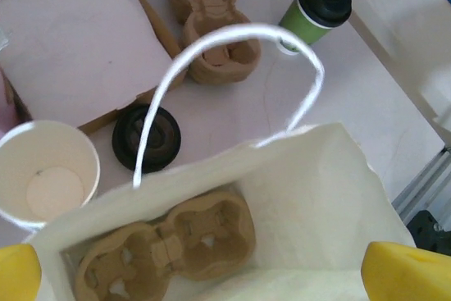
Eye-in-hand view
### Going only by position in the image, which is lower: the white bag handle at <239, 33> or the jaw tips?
The jaw tips.

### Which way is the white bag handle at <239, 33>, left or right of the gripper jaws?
Right.

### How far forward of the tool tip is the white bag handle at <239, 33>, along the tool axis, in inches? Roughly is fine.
17 in.

